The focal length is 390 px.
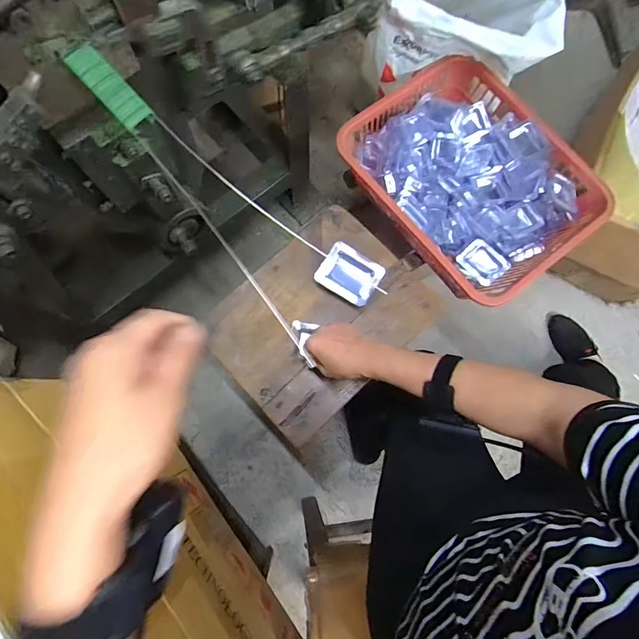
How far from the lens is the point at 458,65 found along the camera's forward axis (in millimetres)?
886

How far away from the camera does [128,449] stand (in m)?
0.201

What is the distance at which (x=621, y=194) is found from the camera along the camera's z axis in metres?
0.941

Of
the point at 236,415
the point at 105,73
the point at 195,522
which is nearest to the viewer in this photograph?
the point at 105,73

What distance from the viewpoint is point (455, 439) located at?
51.8 cm

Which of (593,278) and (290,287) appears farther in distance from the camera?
(593,278)

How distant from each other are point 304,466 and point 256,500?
0.146 metres

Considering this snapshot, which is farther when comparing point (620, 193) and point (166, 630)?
point (620, 193)

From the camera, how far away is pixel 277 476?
39.60 inches

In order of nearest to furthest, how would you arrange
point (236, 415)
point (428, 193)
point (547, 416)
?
point (547, 416) → point (428, 193) → point (236, 415)

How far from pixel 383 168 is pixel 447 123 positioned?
172mm

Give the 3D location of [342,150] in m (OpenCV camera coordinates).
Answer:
(0.048, -0.354, 0.825)

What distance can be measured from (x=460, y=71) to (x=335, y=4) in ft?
1.218

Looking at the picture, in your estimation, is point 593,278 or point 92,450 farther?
point 593,278

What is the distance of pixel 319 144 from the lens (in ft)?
4.136

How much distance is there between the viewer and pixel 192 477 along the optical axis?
72.6cm

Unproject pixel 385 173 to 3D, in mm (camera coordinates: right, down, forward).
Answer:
(145, -322, 868)

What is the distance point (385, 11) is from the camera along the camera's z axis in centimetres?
77.9

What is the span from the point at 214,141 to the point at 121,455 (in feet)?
4.127

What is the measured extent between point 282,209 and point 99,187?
0.599 meters

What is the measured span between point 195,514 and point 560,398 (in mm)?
566

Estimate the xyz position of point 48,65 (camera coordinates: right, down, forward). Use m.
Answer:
(-0.309, -0.289, 0.448)

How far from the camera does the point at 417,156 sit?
902 millimetres
